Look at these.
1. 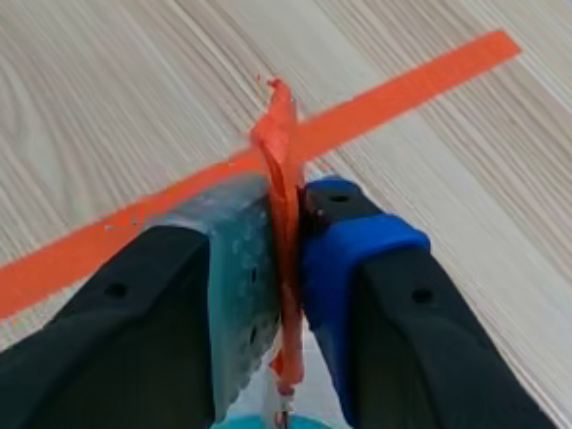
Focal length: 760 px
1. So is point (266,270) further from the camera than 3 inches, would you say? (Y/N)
Y
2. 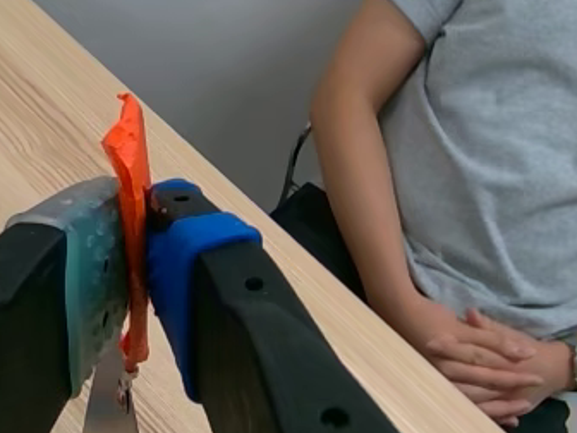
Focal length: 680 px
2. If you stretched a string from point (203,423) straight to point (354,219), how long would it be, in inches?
My estimate is 15.2 inches.
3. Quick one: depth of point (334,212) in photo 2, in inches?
Roughly 32.1 inches from the viewpoint.
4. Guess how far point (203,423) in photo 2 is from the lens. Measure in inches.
Looks like 17.5 inches.
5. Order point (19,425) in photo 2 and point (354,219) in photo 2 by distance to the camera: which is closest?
Point (19,425) in photo 2 is nearer.
